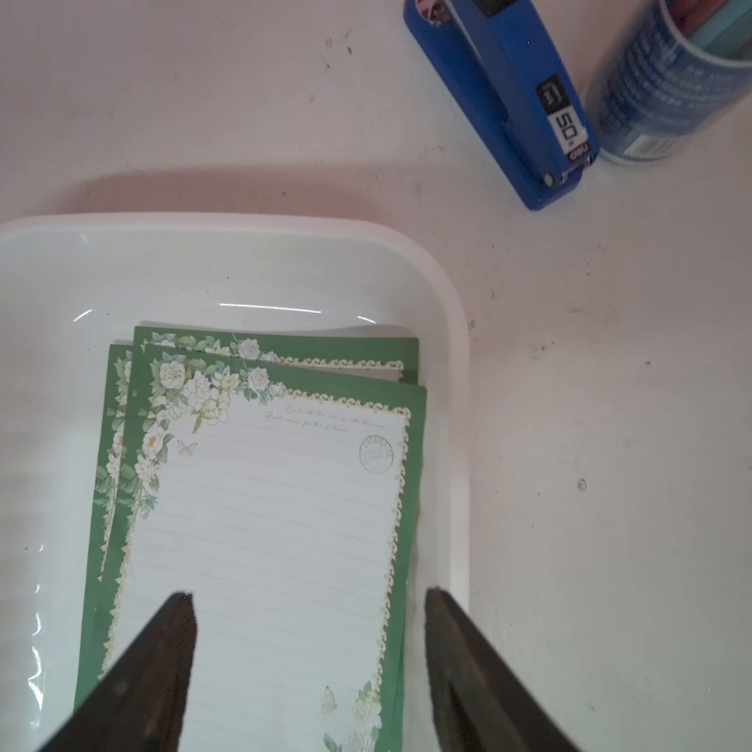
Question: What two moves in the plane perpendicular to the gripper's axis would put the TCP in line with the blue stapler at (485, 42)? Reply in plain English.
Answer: Lining the jaws up with the blue stapler requires a translation of 0.091 m right and 0.136 m up.

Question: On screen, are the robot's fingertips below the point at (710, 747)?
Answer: No.

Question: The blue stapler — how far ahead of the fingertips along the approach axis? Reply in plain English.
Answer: The blue stapler lies ahead of the gripper tips, along the gripper axis, by 0.216 m.

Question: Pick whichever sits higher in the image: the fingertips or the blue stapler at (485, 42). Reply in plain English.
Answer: The blue stapler at (485, 42) is higher in the image.

